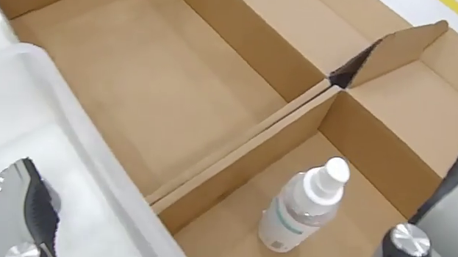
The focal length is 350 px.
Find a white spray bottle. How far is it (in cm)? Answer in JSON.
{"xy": [302, 204], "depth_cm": 22.7}
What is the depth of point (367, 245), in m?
0.322
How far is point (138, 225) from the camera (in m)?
0.221
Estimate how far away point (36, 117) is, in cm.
32.4
